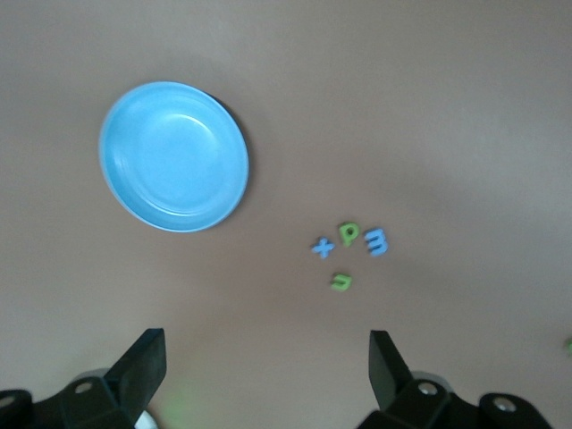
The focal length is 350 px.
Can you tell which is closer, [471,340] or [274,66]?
[274,66]

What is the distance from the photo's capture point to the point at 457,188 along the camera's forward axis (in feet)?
1.553

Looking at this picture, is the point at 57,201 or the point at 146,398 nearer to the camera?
the point at 146,398

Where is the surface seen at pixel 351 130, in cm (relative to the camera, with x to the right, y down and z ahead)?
(8.3, -11.6, 45.6)

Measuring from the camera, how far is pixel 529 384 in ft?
1.871

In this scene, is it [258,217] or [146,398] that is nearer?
[146,398]

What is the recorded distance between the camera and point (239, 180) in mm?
467

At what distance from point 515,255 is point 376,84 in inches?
12.52

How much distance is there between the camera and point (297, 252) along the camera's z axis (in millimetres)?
517

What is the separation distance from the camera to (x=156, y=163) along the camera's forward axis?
18.90 inches

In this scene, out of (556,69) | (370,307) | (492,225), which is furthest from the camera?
(370,307)

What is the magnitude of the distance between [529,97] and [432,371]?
43.5 cm

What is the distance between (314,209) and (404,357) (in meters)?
0.296

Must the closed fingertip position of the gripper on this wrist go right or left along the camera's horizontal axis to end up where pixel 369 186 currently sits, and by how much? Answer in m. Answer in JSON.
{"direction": "right", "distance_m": 0.122}

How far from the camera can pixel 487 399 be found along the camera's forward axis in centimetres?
9.9

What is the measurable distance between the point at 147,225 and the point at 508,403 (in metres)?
0.504

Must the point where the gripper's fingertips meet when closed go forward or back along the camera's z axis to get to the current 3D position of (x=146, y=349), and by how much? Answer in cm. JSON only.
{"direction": "back", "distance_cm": 3.4}

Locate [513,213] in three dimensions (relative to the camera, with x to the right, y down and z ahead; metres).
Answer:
(0.314, -0.007, 0.480)

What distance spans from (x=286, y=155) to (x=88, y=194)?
29.8 centimetres

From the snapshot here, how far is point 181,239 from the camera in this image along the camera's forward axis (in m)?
0.520

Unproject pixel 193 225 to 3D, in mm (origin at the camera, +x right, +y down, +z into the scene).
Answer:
(-135, 10, 489)

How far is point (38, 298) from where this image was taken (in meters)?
0.569

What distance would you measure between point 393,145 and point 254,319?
34.0 cm

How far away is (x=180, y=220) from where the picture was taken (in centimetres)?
49.5

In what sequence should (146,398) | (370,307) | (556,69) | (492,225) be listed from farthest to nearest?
(370,307) → (492,225) → (556,69) → (146,398)

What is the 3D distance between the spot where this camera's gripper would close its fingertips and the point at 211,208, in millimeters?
350

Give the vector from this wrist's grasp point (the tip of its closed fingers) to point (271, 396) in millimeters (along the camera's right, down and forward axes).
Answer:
(-21, 253, 445)
